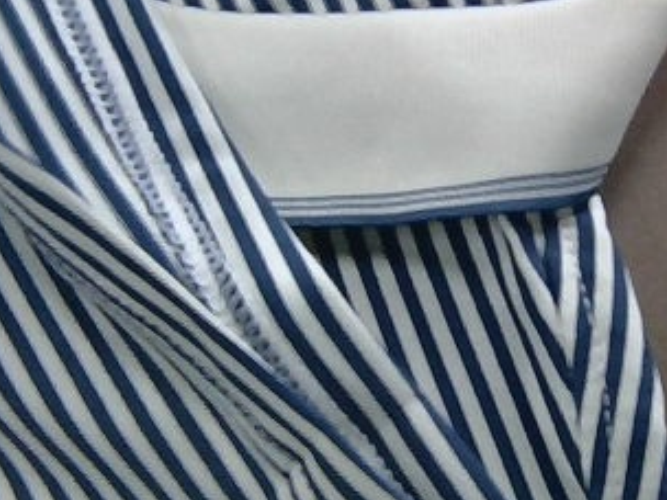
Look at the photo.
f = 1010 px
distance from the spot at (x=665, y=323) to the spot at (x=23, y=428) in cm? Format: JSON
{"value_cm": 12.3}
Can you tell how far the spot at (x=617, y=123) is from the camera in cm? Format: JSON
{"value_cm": 18.0}
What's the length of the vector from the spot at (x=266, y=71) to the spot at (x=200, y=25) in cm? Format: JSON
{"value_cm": 1.8}
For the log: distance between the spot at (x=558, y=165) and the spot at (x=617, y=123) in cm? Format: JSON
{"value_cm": 1.3}
